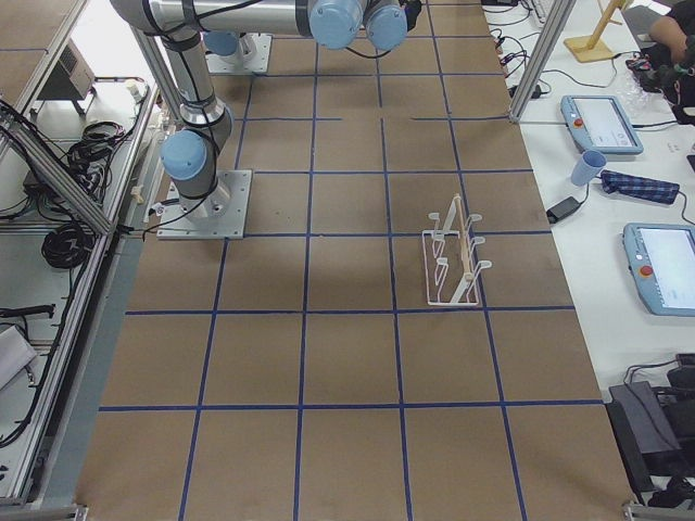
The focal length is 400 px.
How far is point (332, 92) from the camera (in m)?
1.50
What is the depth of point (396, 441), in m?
0.91
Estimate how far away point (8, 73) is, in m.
1.51
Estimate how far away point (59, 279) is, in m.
1.85
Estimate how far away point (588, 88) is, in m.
1.61
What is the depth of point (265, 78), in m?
1.53
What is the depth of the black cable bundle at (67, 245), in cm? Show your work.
True size ≈ 24.1 cm
Edges: (41, 245), (93, 245)
Size in pixels = 93 - 41 = 52 px
Distance from the camera = focal length × true size / size in pixels = 400 × 24.1 / 52 = 185.4 cm
